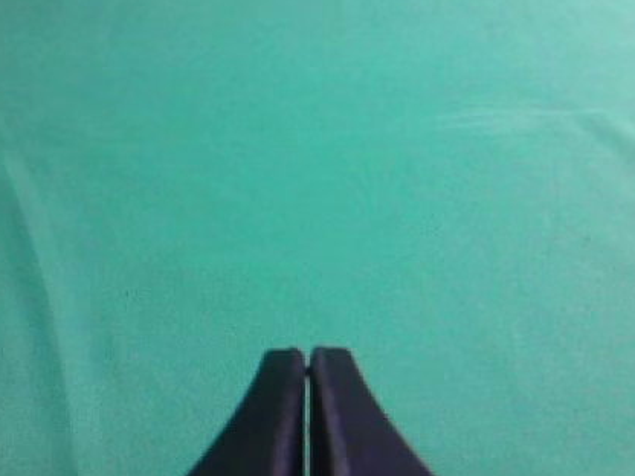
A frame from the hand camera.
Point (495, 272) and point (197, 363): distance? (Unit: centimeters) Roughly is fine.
It's about 13 cm.
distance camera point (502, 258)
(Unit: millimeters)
Somewhere near 321 mm.
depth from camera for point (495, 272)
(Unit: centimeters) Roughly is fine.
About 32 cm.
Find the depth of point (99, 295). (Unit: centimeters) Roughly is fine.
It's 31 cm away.
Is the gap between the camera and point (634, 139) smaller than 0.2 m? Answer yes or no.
no
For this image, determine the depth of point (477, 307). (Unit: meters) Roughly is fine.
It's about 0.30 m away.
